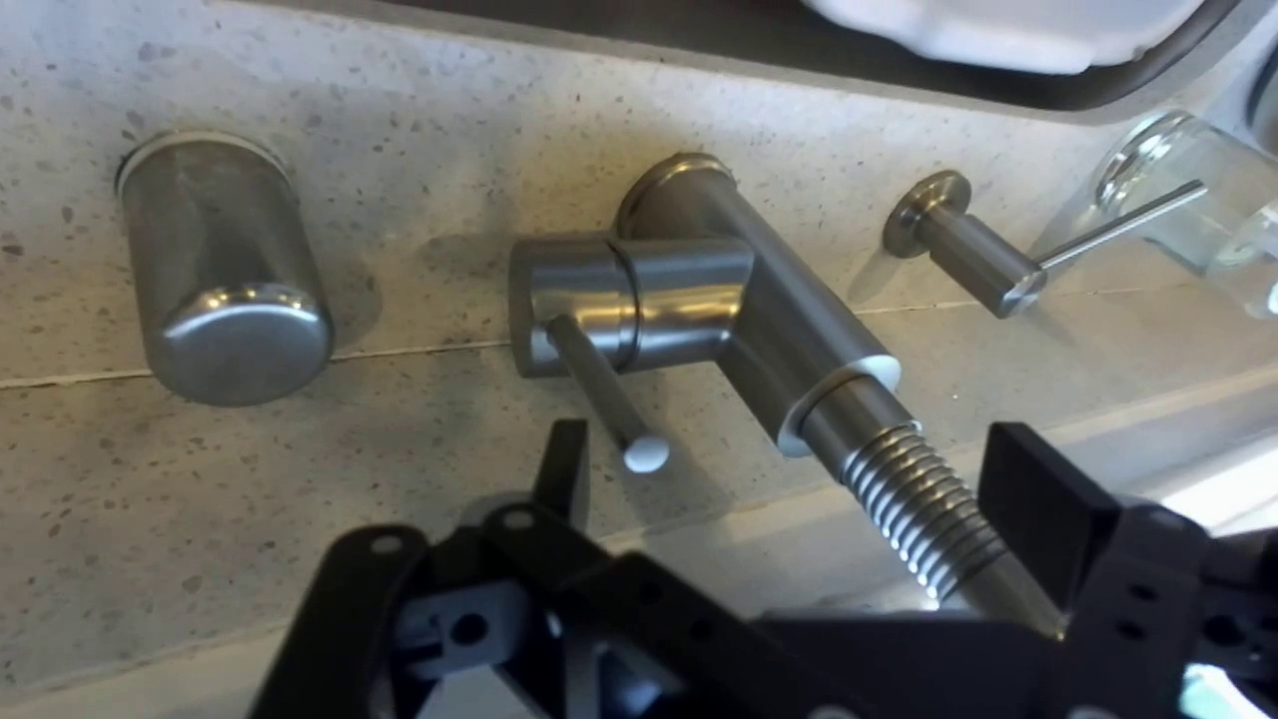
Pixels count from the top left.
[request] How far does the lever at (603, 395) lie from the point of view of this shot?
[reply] 17.4 centimeters
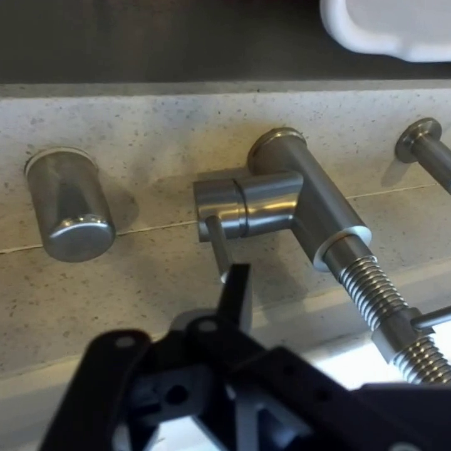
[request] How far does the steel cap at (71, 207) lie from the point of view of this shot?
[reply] 27.7 centimeters
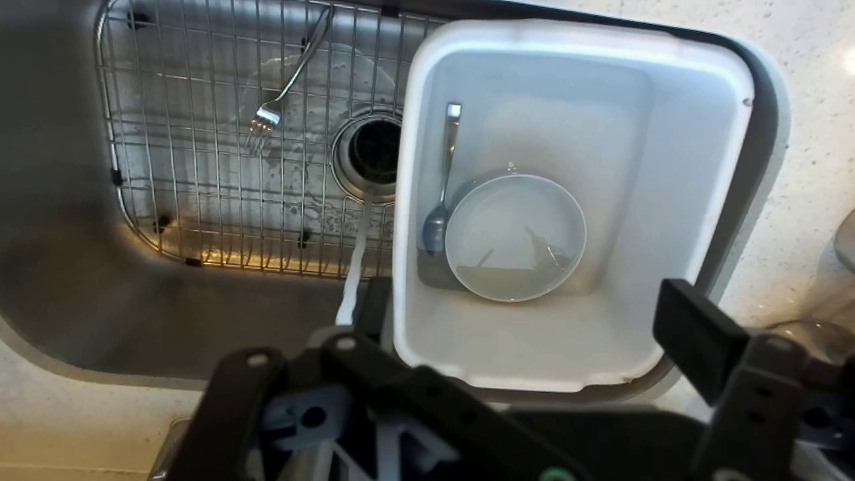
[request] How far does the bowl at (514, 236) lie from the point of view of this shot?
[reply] 62.9 centimeters
